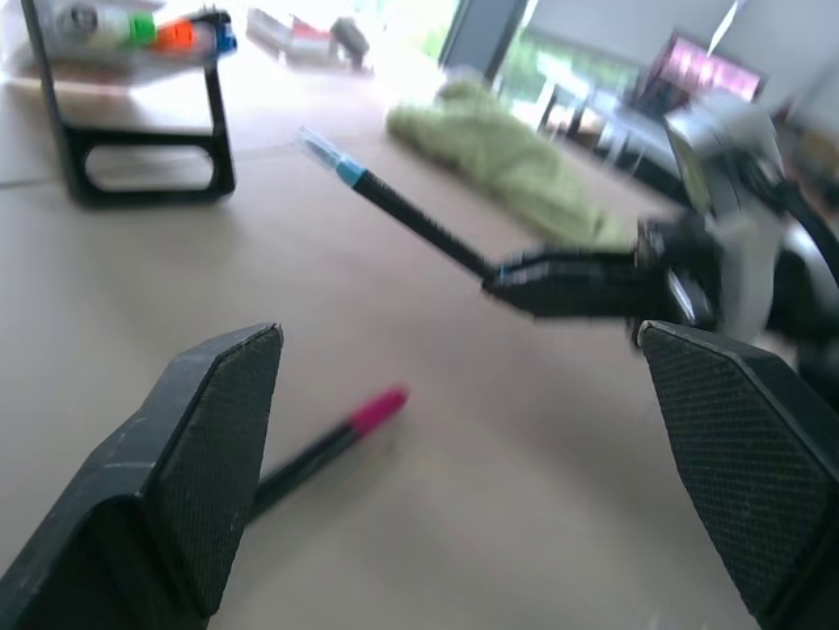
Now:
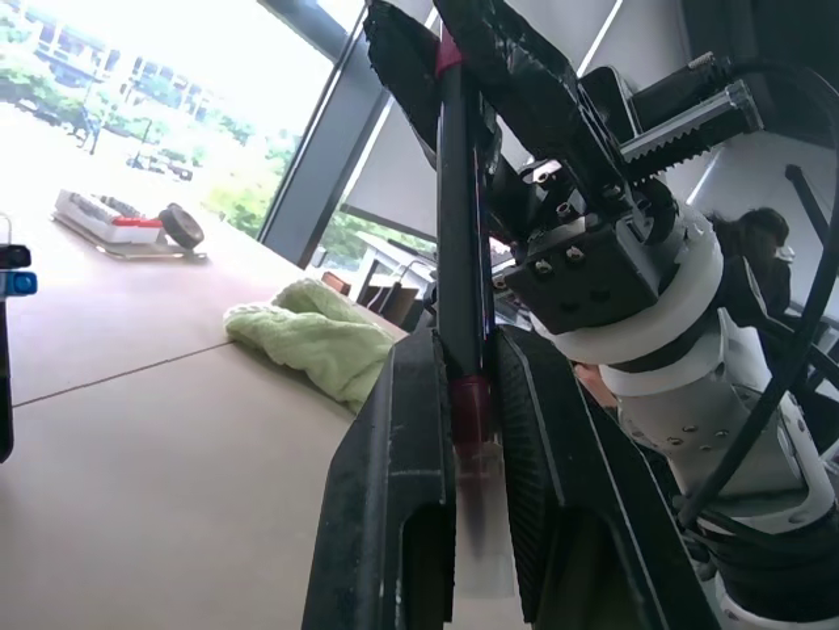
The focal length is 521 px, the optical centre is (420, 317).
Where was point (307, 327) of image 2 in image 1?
[458, 120]
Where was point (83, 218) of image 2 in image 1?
[268, 27]
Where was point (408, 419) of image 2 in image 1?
on the gripper
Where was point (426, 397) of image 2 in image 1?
on the gripper
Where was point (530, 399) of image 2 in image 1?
on the gripper
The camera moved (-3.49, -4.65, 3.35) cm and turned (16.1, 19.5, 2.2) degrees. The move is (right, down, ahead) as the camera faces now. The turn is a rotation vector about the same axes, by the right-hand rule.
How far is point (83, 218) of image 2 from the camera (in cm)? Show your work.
Same point in image 1: (268, 27)
Lens distortion: small
Corrected for the turn = (268, 27) rotated by (-16.1, -19.5, -2.2) degrees = (67, 176)
Disparity in y = 176 - 218 = -42 px
Pixels from centre = 176 - 317 = -141 px
Depth = (focal length × move down - pixels from centre × move ahead) / disparity = (521 × (-4.65) - (-141) × 3.35) / (-42) = (-2422.65 - (-472.35)) / (-42) = -1950.3 / (-42) = 46.4 cm
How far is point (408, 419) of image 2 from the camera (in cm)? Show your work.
Same point in image 1: it moves with the camera, so can't triangulate
Estimated depth ≈ 6.7 cm
